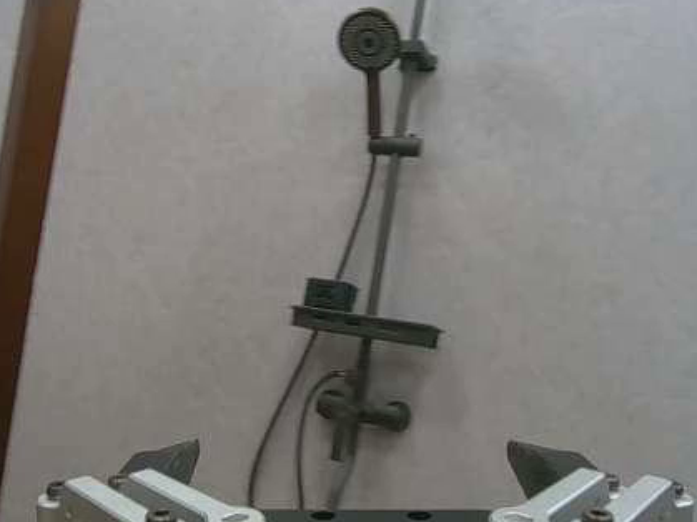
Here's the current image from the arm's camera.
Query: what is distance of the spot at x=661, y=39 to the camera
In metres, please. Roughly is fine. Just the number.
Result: 1.3
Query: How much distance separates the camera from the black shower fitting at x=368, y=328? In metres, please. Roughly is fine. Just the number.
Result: 1.2
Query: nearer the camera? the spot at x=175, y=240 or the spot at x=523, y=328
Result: spot at x=523, y=328
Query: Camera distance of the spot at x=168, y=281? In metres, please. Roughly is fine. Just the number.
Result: 1.5
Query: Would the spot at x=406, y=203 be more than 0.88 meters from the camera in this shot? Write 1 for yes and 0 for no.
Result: 1
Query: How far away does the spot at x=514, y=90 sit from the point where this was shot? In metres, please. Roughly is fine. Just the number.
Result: 1.3
